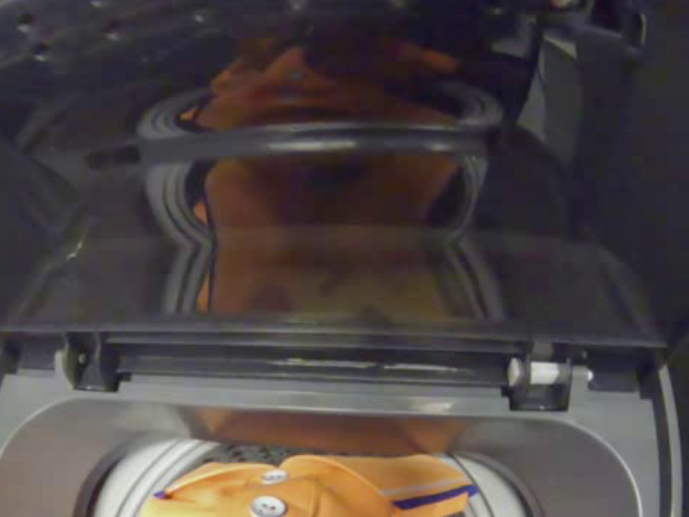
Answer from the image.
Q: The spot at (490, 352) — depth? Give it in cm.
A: 18.7 centimeters
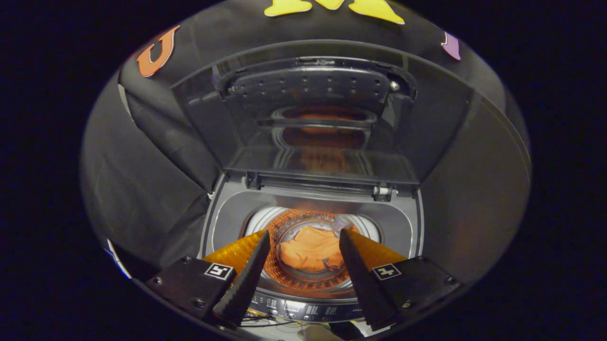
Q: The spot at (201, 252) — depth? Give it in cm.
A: 16.8 centimeters
